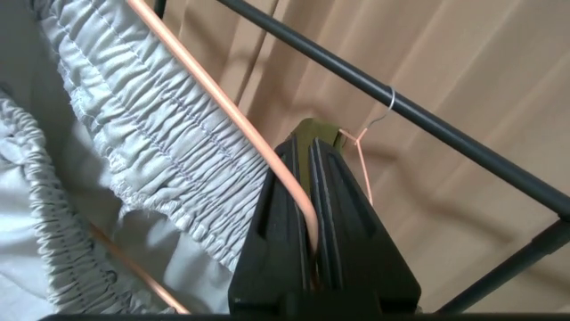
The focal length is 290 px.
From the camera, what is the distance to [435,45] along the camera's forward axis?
1.536ft

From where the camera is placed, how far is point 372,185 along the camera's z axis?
0.641 metres

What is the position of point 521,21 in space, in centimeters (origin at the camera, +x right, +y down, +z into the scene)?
(33.9, -19.9, 41.1)

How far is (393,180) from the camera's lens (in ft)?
1.999

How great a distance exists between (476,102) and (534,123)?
0.083 metres

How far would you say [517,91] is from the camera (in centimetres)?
43.9

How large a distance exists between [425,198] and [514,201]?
0.143m

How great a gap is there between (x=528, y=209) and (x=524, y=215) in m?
0.012

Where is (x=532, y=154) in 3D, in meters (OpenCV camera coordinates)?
(0.396, -0.010, 0.459)

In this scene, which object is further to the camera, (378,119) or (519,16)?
(378,119)

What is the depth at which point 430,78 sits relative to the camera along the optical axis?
499mm

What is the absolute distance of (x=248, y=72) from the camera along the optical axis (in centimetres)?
67.3

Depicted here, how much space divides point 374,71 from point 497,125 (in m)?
0.218

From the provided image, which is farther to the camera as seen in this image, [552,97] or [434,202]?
[434,202]

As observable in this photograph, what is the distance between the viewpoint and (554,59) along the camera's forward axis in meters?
0.403

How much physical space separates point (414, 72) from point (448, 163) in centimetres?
18.0

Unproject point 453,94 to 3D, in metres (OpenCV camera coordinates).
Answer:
(0.289, -0.113, 0.493)

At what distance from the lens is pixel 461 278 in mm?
618

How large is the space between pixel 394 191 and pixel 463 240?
16.1 centimetres

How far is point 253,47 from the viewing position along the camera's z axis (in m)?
0.638

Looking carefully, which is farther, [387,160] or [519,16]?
[387,160]
